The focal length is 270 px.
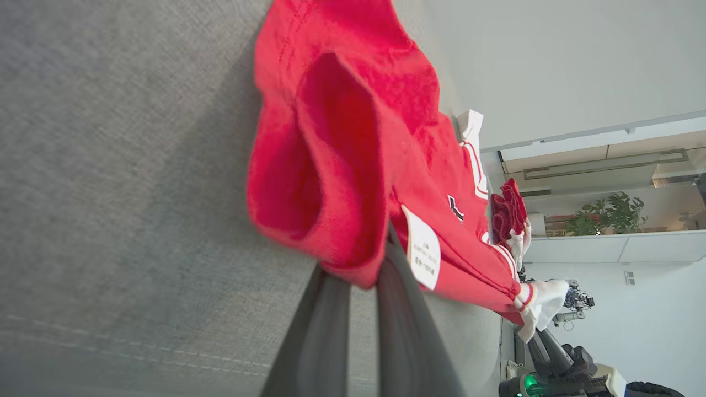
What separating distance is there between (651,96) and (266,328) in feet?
3.236

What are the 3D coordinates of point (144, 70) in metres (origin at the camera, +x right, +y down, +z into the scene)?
(-0.074, -0.044, 0.092)

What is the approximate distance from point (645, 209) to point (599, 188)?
59.5 centimetres

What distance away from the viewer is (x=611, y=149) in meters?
2.869

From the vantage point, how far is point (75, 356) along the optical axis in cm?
9.8

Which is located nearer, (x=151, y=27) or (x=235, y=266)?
(x=151, y=27)

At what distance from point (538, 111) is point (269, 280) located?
89.0 centimetres

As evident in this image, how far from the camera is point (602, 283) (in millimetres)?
2671

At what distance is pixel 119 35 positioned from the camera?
3.40 inches

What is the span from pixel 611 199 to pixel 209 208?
4637mm

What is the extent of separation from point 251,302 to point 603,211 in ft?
15.404

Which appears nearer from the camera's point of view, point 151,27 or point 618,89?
point 151,27

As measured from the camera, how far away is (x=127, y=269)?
0.323 feet

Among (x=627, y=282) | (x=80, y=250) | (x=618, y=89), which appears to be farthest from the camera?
(x=627, y=282)

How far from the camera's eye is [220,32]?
11.1 centimetres

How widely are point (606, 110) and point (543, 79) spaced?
209 mm

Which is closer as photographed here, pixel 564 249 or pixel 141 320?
pixel 141 320

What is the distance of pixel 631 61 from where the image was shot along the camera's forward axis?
22.90 inches

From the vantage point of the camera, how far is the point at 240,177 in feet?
0.401

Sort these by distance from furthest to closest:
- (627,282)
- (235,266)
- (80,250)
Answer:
(627,282), (235,266), (80,250)

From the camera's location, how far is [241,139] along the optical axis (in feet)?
0.397

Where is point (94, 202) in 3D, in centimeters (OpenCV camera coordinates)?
(-8.8, 0.3, 8.8)

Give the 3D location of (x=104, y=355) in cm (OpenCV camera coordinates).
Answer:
(-10.2, 6.7, 10.4)
